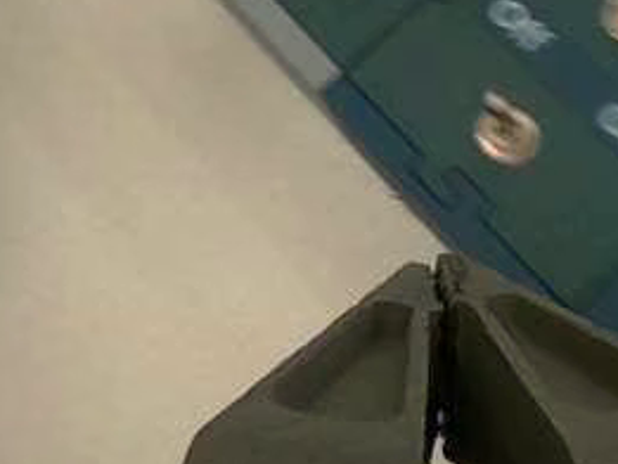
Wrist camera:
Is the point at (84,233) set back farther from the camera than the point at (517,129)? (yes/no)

yes

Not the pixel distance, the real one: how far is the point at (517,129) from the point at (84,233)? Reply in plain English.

~19 centimetres

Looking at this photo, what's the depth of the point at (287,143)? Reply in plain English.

I'd estimate 40 centimetres.

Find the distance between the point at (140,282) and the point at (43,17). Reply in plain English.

Best guess: 12 centimetres.

